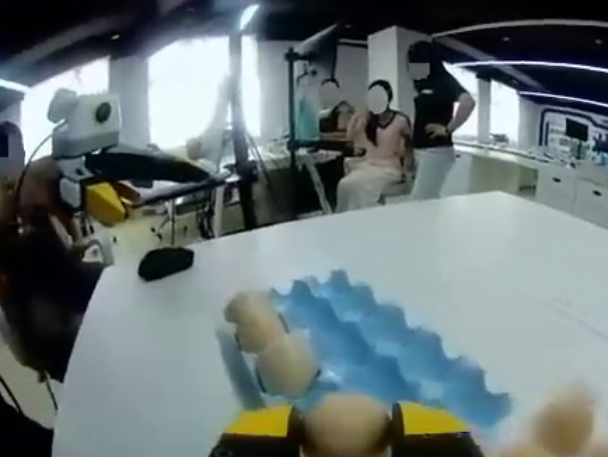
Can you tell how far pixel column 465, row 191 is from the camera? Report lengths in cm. About 276.7 cm.
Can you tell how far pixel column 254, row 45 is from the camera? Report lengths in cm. About 395.1 cm.
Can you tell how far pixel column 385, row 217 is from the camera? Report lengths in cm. About 62.3 cm.
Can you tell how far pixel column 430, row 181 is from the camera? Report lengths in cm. About 177.3 cm.
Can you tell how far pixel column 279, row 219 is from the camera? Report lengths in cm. About 226.5 cm.
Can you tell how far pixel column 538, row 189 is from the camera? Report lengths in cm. About 198.7 cm.
